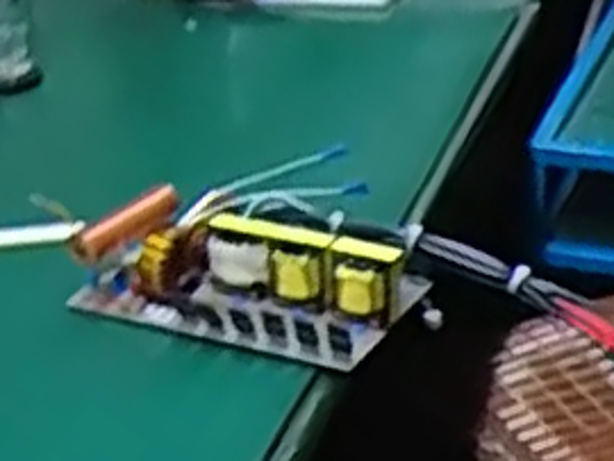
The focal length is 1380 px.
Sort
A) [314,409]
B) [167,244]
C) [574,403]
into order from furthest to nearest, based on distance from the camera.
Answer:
[574,403], [167,244], [314,409]

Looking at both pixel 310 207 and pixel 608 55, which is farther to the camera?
pixel 608 55

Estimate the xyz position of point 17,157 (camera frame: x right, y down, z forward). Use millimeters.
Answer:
(-309, -78, 1456)

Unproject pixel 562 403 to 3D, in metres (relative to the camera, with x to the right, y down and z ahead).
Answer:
(0.232, 0.157, 1.265)

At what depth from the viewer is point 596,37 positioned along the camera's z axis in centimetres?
178.8

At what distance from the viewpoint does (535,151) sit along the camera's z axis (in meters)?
1.504

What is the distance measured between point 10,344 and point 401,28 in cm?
65.3

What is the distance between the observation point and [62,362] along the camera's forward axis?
953mm

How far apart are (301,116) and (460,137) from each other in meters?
0.327

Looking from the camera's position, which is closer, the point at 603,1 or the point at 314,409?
the point at 314,409

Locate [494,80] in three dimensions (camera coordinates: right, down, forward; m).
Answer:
(0.183, -0.146, 1.365)

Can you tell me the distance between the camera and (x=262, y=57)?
152.3 cm

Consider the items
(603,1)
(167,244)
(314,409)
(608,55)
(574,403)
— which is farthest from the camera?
(603,1)

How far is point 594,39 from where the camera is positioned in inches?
69.98

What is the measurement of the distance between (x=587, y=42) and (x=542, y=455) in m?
0.732

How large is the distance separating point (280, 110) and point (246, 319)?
64.4cm

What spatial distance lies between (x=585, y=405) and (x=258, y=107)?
1.631 ft

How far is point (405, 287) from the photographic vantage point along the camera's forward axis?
92.1cm

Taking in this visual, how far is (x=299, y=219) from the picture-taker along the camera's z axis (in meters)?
0.963

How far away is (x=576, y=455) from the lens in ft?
3.897

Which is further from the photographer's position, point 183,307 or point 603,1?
point 603,1

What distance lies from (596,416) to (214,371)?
47.7cm

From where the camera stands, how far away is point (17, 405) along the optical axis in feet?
3.081
